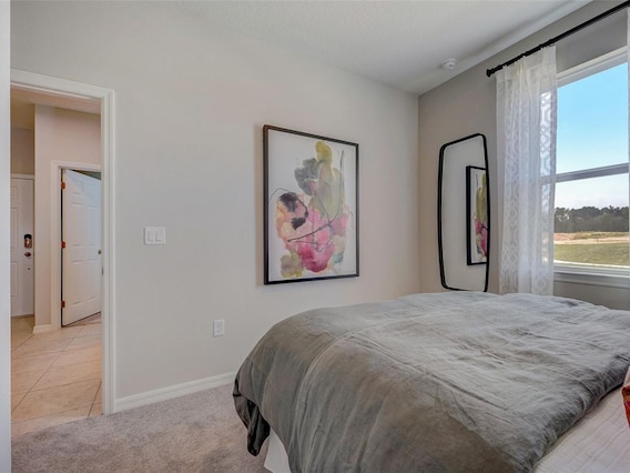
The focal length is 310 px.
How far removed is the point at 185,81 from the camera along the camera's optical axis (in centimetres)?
223

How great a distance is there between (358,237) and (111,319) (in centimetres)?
200

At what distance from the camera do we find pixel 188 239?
223 cm

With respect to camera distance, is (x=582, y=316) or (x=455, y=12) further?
(x=455, y=12)

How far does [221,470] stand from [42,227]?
3.76m

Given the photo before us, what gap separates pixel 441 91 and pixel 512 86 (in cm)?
86

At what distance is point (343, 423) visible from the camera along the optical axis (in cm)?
78

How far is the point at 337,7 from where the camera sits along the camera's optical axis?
2.12 m

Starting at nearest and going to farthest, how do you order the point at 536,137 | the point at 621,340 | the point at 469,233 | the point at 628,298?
the point at 621,340 < the point at 628,298 < the point at 536,137 < the point at 469,233

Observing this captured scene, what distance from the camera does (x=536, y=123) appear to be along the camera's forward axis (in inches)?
86.4

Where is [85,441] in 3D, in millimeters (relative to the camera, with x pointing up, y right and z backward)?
(-1091, -1217, -1708)

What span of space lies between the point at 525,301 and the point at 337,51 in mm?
2353

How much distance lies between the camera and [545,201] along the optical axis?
2.14m

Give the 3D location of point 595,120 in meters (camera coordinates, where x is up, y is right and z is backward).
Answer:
(0.78, 1.89, -2.04)

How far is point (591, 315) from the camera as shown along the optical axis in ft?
4.20

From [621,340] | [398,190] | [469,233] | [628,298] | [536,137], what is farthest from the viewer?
[398,190]

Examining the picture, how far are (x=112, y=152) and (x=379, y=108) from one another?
7.80 feet

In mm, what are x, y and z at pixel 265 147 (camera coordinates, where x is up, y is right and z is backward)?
(707, -386, -2481)

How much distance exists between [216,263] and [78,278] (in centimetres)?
287

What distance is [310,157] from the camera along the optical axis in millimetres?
2683

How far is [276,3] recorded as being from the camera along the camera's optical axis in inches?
83.0

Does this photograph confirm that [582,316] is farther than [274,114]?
No

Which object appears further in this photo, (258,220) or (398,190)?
(398,190)
